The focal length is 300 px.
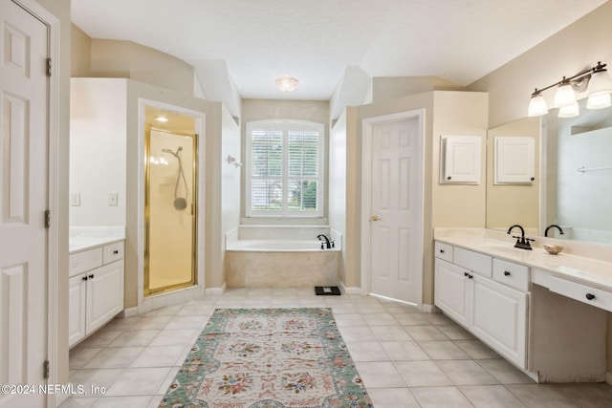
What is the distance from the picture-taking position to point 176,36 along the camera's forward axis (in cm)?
305

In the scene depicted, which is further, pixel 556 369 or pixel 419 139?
pixel 419 139

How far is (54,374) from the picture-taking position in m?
1.60

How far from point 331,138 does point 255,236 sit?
6.81 feet

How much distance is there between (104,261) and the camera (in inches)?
98.8

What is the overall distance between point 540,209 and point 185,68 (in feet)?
13.0

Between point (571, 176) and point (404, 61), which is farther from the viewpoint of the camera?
point (404, 61)

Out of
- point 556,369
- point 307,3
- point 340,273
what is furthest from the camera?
point 340,273

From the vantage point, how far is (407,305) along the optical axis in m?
3.30

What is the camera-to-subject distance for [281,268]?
12.8 ft

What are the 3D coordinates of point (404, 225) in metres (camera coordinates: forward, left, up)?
(3.35, -1.09, -0.24)

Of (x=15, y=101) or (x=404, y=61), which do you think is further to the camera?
(x=404, y=61)

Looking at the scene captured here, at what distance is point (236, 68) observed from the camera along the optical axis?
388 centimetres

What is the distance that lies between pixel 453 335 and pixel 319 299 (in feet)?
4.65

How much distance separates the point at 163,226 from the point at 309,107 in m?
3.25

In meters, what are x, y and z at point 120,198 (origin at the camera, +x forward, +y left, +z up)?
(2.82, 1.74, 0.05)

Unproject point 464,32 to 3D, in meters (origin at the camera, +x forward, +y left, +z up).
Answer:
(2.67, -1.40, 1.51)

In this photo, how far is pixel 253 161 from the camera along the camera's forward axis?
534cm

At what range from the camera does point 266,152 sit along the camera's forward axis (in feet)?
17.6

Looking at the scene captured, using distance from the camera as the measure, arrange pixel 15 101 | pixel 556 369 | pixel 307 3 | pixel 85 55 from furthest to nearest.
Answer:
1. pixel 85 55
2. pixel 307 3
3. pixel 556 369
4. pixel 15 101

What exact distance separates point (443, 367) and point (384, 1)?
9.21 ft

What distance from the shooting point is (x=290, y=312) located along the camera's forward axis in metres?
3.06

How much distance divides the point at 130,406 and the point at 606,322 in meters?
2.92
